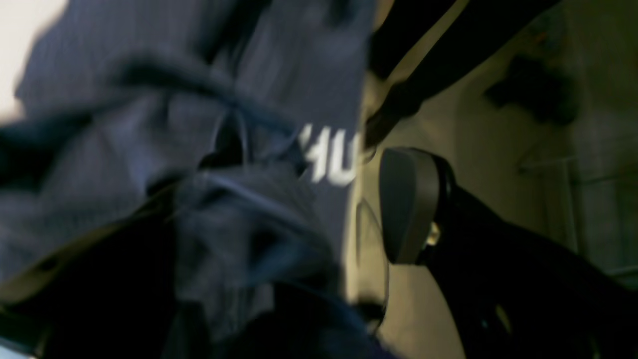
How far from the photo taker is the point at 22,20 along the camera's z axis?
0.16 metres

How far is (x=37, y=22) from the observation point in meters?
0.16

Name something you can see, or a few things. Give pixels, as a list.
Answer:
- shirt (149, 125)
